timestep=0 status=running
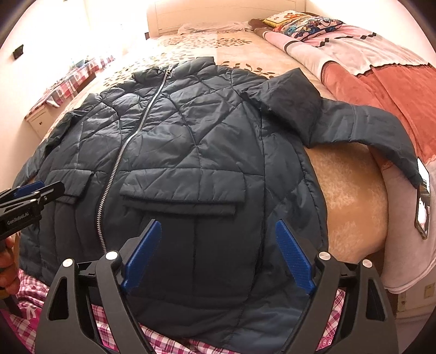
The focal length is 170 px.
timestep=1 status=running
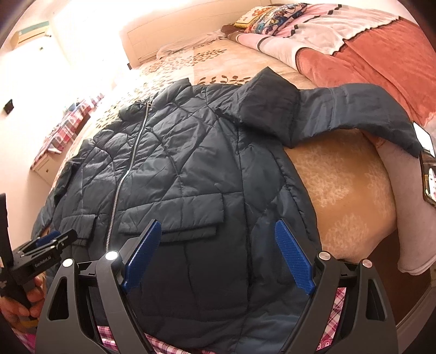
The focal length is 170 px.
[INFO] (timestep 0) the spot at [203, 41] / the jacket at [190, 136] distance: 926 millimeters
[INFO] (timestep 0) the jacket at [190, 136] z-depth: 238 millimeters
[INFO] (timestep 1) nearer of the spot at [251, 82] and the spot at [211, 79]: the spot at [251, 82]
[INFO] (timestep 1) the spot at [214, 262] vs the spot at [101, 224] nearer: the spot at [214, 262]
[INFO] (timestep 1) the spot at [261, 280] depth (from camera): 152 millimeters
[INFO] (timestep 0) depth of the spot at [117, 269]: 61 millimeters
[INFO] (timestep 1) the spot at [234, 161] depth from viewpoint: 238 millimeters
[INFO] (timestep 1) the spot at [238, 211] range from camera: 191 millimeters
